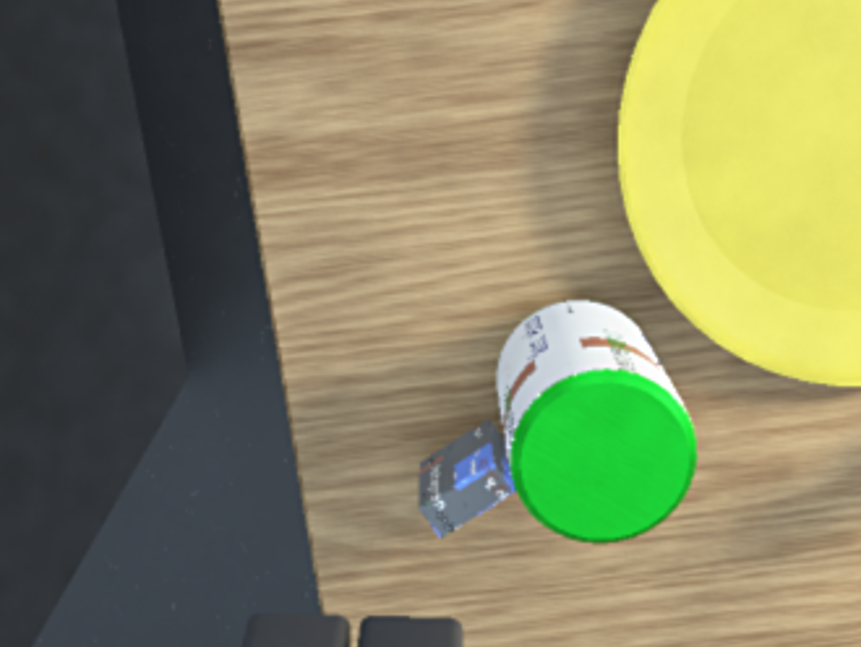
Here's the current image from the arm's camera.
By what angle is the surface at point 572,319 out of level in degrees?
90
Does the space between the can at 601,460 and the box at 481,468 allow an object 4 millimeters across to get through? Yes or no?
yes
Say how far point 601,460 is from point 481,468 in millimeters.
77
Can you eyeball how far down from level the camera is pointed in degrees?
74
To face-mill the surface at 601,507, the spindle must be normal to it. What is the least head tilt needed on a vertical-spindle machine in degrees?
0
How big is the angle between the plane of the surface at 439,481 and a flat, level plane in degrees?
89
